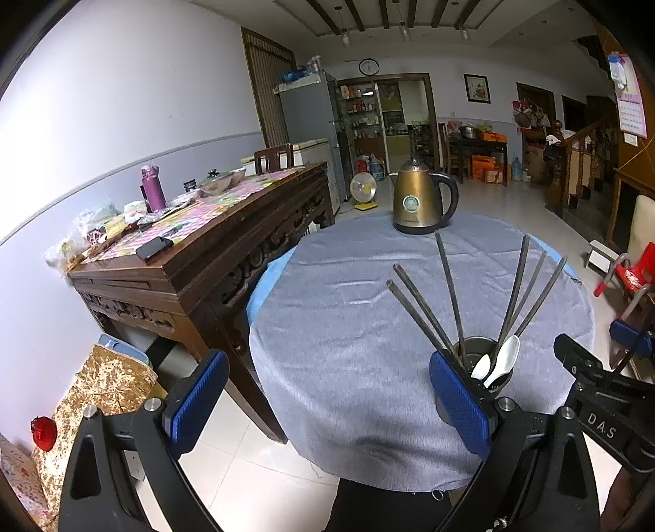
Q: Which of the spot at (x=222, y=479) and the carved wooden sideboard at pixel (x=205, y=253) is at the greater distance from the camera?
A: I think the spot at (x=222, y=479).
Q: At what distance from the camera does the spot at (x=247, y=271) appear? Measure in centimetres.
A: 62.2 centimetres, roughly.
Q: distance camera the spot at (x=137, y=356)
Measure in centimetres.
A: 73.7 centimetres, roughly.
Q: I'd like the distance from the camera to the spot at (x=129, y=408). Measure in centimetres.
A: The camera is 57.8 centimetres from the spot at (x=129, y=408).
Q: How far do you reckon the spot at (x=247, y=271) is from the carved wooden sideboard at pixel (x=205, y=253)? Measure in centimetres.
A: About 16.7 centimetres.
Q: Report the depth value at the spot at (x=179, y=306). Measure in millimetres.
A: Its depth is about 401 millimetres.
